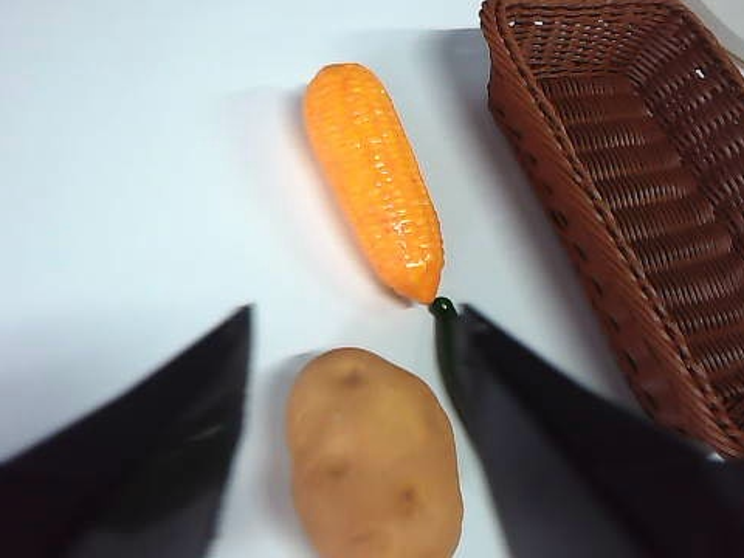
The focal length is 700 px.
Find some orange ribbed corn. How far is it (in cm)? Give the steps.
Location: (355, 132)
Edges: (327, 67), (428, 302)
Span in the image = sqrt((428 - 327)^2 + (302 - 67)^2) = 256 px
True span: about 13.2 cm
Depth = focal length * true span / span in the image = 700 * 13.2 / 256 = 36.1 cm
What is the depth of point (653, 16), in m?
0.47
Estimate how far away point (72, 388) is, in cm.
28.9
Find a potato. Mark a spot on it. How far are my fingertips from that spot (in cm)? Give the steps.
Where the fingertips would meet: at (355, 329), depth: about 13.3 cm
Potato: at (377, 495), depth: about 23.8 cm
Forward = object depth - fingertip depth = 23.8 - 13.3 = 10.5 cm
Right of the fingertips: about 0.7 cm
Down from the fingertips: about 7.7 cm
Distance = sqrt(forward^2 + right^2 + down^2) = sqrt(10.5^2 + 0.7^2 + 7.7^2) = 13.0 cm
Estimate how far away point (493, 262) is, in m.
0.40
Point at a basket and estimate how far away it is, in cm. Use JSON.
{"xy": [693, 220], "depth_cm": 44.7}
